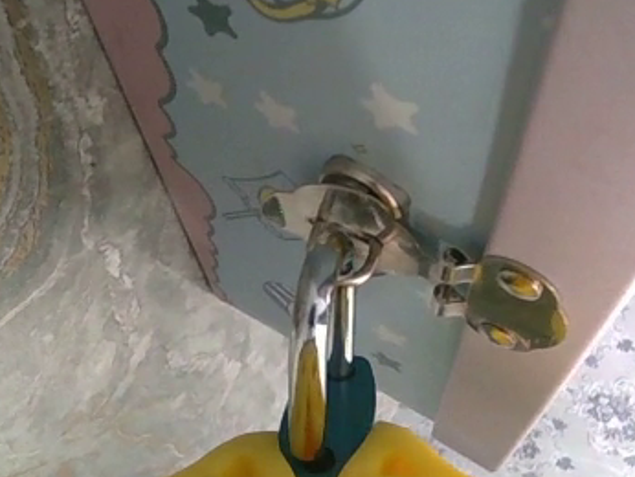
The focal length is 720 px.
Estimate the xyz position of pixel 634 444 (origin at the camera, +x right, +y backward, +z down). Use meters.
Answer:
(0.270, -0.625, 0.176)

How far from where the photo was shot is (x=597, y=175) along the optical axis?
0.204ft

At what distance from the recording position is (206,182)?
0.114 m

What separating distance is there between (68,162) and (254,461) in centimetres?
5.2

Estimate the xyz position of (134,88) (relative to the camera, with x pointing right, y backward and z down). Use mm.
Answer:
(-26, -103, -22)

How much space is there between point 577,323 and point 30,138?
7.4cm

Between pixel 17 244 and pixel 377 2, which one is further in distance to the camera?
pixel 17 244

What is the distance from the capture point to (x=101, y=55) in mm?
100

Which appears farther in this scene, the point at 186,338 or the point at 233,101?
the point at 186,338

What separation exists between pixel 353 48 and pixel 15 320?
74mm

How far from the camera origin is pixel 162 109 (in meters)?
0.102

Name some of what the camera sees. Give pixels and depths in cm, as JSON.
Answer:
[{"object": "pale blue cartoon tin", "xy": [311, 43], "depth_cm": 7.0}, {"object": "small teal padlock", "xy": [340, 410], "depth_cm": 9.0}]

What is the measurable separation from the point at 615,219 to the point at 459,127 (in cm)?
1.6

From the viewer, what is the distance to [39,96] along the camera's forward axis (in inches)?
3.69

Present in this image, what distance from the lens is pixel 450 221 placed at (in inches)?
3.17

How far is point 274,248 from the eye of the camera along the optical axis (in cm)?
11.9

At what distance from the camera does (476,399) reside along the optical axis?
12.1cm

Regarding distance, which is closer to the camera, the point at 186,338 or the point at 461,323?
the point at 461,323
